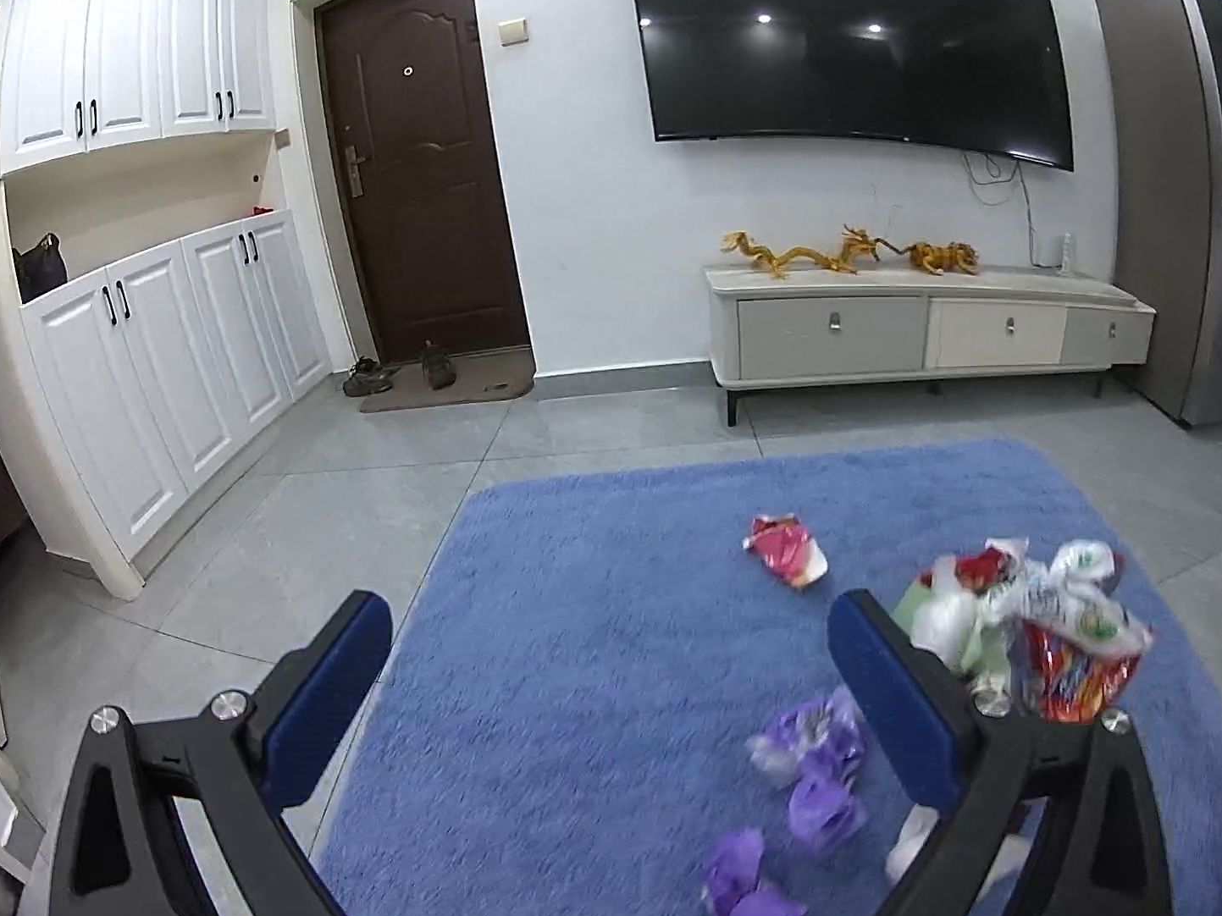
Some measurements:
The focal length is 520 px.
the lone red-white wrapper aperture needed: 0.039m
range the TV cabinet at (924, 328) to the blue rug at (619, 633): 1.406m
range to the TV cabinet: 1.298m
